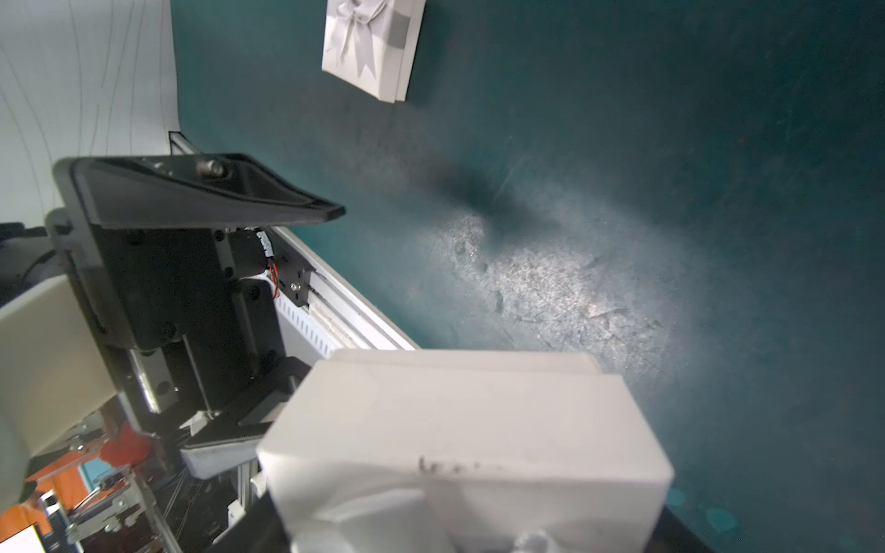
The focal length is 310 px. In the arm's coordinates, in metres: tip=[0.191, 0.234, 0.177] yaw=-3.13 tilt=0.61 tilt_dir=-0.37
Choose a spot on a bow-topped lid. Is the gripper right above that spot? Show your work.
Bow-topped lid: pixel (366, 48)
Going straight down, the gripper lands at: (576, 294)
Offset right in the picture ≈ -0.162 m
Offset up in the picture ≈ 0.168 m
Picture right, in the arm's axes = (cos(yaw), sin(yaw)) = (cos(-3.13), sin(-3.13)) = (-1.000, -0.012)
Picture up, in the arm's axes = (-sin(yaw), cos(yaw)) = (0.012, -1.000)
Move = offset right × picture right + offset up × picture up = -0.162 × (-1.000, -0.012) + 0.168 × (0.012, -1.000) = (0.164, -0.166) m
New position = tip + move = (0.191, 0.234) + (0.164, -0.166) = (0.355, 0.068) m
Distance to move = √(0.164² + (-0.166)²) = 0.233 m
Lined up (within 0.02 m)? 0.233 ≥ 0.02, so no
